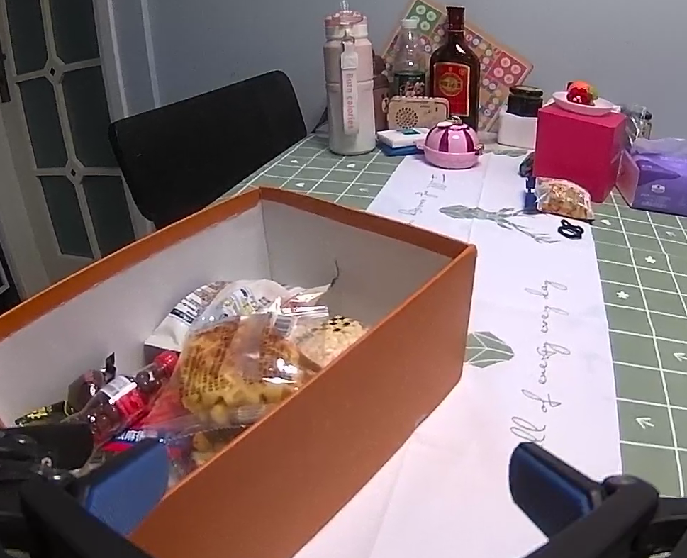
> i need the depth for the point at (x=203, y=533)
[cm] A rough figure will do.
About 21 cm
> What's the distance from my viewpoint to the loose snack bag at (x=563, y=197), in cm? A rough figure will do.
About 66 cm
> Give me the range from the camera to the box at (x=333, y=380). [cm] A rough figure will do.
About 26 cm
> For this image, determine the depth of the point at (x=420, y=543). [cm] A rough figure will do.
About 29 cm
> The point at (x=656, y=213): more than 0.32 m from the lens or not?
Yes
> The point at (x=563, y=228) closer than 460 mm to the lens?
No
